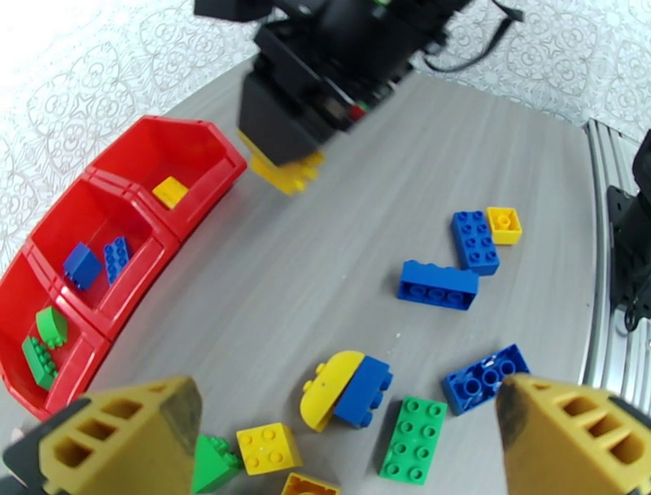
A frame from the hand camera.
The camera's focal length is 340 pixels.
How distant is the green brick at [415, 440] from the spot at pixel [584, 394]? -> About 16.0 centimeters.
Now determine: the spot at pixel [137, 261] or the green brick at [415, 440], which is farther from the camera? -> The spot at pixel [137, 261].
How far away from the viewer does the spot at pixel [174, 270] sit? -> About 31.5 centimeters.
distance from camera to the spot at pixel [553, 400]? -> About 6.7 centimeters.
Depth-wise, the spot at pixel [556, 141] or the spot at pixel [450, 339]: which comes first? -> The spot at pixel [450, 339].
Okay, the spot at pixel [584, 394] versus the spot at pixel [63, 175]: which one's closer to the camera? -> The spot at pixel [584, 394].
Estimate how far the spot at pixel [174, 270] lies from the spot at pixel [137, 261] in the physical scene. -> About 5.0 centimeters.
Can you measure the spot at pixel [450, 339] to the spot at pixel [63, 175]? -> About 60.2 centimeters.
